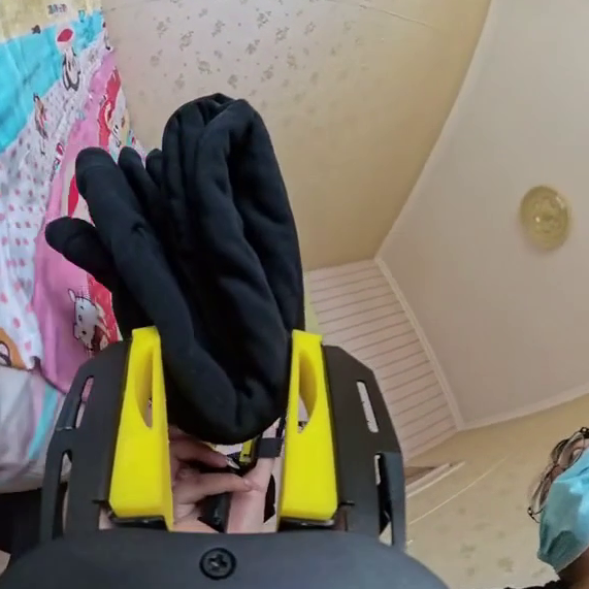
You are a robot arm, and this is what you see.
please estimate depth for the point at [192, 76]
Give it in m. Round it.
1.4 metres, roughly.
please estimate depth for the point at [284, 113]
Give it in m. Round it.
1.8 metres, roughly.
please estimate depth for the point at [160, 103]
Give it in m. Round it.
1.4 metres, roughly.
please estimate depth for the point at [396, 352]
Give it in m. Round it.
3.1 metres, roughly.
